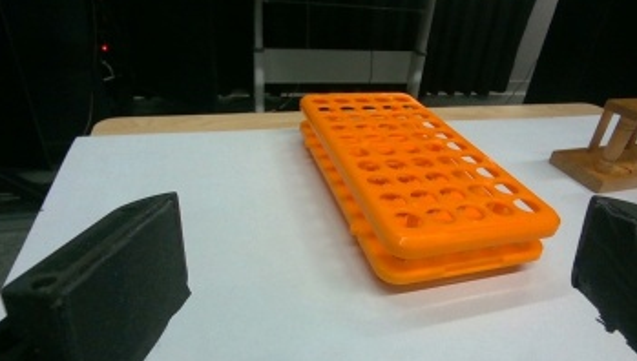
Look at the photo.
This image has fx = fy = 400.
So how far away from us is the orange rack at (429, 188) in this picture, in cm? Leave out the unit.
=> 27.1
Which of the two, the spot at (353, 132) or the spot at (480, 245), is further from the camera?
=> spot at (353, 132)
The spot at (344, 318) is how far from the camera, in cm? Leave out the unit.
=> 23.1
Is the spot at (250, 347) nearer to the camera than the spot at (353, 152), or the other way round?
=> spot at (250, 347)
I wonder if the spot at (95, 327) is further away from the camera than the spot at (404, 84). Yes or no?
=> no
